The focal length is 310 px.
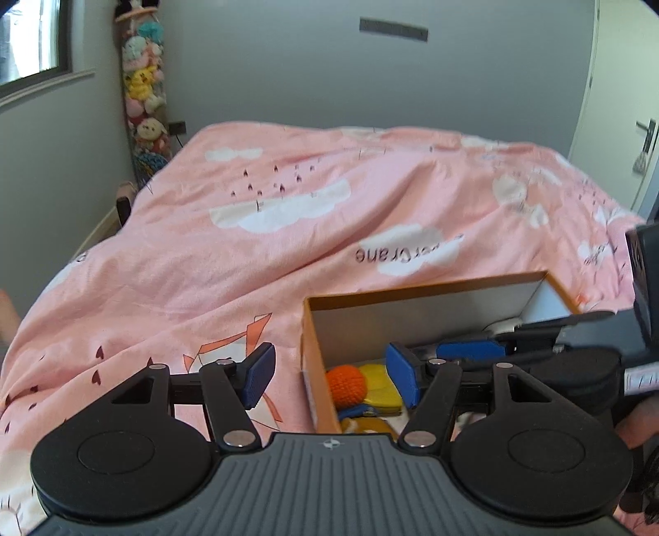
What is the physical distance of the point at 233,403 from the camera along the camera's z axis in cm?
7.6

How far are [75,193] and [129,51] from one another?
2.799 ft

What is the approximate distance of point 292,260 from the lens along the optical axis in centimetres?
37.3

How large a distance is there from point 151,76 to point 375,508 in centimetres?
198.0

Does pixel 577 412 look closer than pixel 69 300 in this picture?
Yes

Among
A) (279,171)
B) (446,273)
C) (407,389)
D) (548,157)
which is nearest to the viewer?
(407,389)

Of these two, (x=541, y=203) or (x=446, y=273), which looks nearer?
(x=446, y=273)

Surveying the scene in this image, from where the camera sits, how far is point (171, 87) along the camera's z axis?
4.819 feet

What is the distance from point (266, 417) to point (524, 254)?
44.4 centimetres

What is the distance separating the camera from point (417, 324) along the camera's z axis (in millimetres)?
304

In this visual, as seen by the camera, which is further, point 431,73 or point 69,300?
point 431,73

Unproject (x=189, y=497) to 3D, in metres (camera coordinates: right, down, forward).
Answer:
(-0.026, 0.041, 0.041)

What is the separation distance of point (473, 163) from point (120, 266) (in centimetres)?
64.1

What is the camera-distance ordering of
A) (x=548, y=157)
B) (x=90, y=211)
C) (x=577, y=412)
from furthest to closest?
(x=90, y=211)
(x=548, y=157)
(x=577, y=412)

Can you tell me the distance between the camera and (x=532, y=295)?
0.331m

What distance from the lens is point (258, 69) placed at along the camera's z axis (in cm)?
149.3

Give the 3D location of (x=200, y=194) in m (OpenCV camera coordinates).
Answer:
(-0.257, -0.161, 0.555)

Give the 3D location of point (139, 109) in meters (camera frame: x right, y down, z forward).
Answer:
(-1.116, -0.974, 1.345)

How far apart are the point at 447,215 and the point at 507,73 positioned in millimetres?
1943

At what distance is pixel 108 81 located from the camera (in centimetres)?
111.8

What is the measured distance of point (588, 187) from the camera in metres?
0.845

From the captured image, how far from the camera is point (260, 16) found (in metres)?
1.263

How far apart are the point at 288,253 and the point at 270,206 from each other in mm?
128
